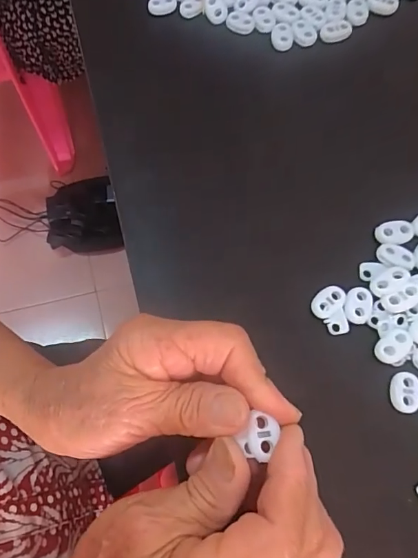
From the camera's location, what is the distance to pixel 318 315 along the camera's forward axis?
0.281m

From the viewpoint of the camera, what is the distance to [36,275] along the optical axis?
1122mm

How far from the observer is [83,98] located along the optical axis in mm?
994

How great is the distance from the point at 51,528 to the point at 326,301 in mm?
231

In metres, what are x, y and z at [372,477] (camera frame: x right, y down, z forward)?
(0.085, 0.112, 0.256)

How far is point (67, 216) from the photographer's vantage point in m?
1.058

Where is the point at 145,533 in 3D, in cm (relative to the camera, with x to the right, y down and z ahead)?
(-2.8, 10.4, 16.7)

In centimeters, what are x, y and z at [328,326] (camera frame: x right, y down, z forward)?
(6.6, 3.1, 28.0)

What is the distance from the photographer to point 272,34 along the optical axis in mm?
360

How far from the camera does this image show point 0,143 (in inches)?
43.29

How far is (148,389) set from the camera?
0.186 metres

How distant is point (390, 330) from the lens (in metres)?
0.279

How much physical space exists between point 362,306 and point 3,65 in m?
0.868

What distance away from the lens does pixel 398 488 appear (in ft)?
0.832

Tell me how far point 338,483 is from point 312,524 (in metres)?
0.086
